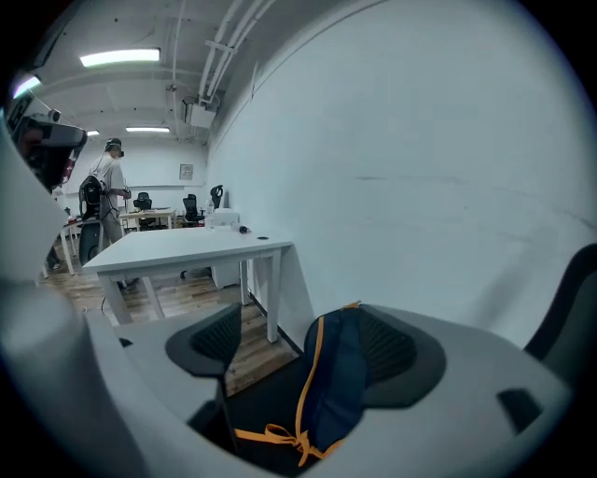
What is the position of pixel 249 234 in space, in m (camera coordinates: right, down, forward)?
(-0.281, -0.012, 0.802)

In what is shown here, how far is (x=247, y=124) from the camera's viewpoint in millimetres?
1159

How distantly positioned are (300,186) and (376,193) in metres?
0.363

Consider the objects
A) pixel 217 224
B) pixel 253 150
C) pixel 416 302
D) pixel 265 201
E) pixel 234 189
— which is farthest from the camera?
pixel 234 189

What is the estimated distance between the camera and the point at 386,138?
334 mm

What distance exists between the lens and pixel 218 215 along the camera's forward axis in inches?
49.12

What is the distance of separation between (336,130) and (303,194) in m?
0.313

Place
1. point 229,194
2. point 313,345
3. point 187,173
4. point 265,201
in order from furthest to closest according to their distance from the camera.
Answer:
point 187,173 → point 229,194 → point 265,201 → point 313,345

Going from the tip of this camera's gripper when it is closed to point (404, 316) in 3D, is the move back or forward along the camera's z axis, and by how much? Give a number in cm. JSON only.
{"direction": "back", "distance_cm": 4.7}

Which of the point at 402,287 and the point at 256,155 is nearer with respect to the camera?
the point at 402,287

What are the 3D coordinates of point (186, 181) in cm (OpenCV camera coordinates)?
(-401.6, -200.4, 407.1)

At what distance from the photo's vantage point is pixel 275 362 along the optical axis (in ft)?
2.253

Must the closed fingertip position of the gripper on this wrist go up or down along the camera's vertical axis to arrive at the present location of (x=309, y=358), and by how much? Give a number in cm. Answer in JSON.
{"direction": "down", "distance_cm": 22.6}

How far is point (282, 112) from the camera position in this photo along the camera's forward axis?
713mm

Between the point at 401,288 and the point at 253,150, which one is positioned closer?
the point at 401,288

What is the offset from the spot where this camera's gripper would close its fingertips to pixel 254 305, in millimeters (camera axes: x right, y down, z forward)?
(-396, 600, 1101)

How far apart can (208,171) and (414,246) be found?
16.333 feet

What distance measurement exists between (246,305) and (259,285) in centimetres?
28.9

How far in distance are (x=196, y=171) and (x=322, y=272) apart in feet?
19.204

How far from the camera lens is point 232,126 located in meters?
1.603

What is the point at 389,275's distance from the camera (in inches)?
14.86

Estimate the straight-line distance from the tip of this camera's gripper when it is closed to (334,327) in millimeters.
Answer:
242

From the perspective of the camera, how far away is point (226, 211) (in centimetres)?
132.5

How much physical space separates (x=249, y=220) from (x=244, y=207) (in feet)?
0.550

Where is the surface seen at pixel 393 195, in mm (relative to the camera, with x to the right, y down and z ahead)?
(284, -121, 353)

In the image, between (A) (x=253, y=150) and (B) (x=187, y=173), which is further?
(B) (x=187, y=173)

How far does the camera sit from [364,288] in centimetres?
44.5
